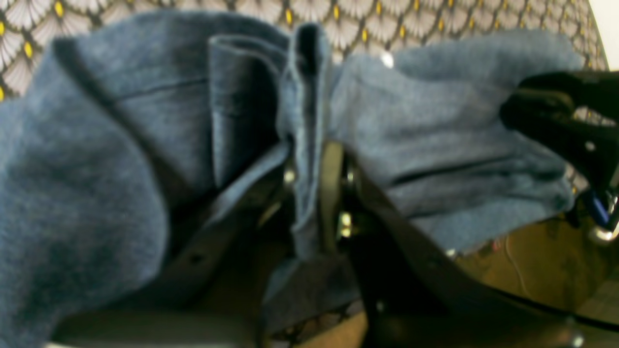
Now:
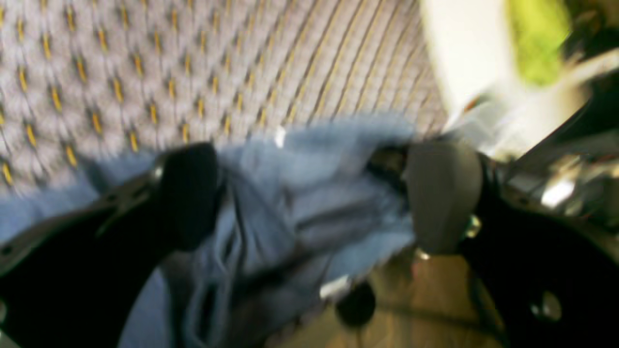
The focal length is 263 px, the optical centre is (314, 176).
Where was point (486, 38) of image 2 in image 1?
out of view
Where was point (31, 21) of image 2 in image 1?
out of view
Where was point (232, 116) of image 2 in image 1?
[322, 31]
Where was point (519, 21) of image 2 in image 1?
out of view
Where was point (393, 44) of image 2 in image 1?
out of view
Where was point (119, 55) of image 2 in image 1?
out of view
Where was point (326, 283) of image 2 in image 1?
hidden
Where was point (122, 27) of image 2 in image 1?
out of view
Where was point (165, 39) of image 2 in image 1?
out of view
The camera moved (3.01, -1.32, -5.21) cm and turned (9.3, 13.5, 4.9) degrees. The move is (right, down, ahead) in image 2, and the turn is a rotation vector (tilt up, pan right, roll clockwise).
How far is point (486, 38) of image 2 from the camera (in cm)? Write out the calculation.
In image 1: out of view, so can't triangulate
Depth ≈ 55.1 cm
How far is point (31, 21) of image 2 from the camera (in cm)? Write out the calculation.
In image 1: out of view, so can't triangulate
Depth ≈ 17.9 cm
